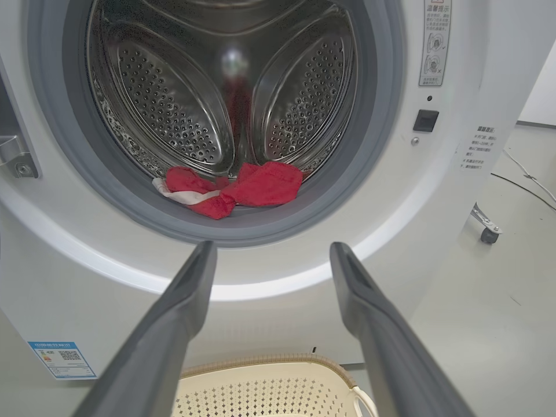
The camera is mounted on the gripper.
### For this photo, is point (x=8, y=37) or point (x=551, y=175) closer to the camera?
Point (x=8, y=37).

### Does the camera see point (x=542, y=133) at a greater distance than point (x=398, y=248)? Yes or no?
Yes.

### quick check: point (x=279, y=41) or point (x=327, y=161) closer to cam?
Point (x=327, y=161).

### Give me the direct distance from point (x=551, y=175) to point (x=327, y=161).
191.3cm.

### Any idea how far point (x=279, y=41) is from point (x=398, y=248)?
36.7cm.

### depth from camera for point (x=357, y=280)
7.3cm.

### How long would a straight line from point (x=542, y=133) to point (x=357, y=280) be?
338.5cm.

